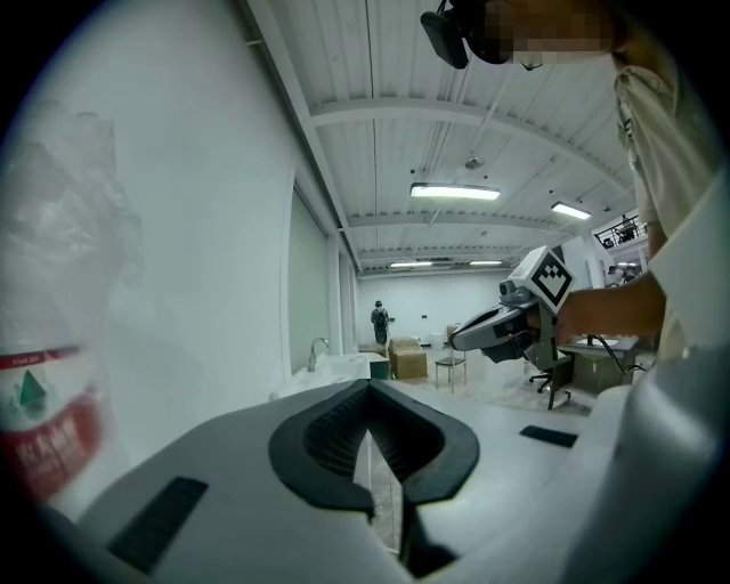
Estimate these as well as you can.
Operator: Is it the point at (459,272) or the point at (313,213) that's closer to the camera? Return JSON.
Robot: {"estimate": "point at (313,213)"}
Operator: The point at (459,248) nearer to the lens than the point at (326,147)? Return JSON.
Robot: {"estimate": false}
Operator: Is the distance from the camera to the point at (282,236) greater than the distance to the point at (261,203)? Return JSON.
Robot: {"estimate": true}
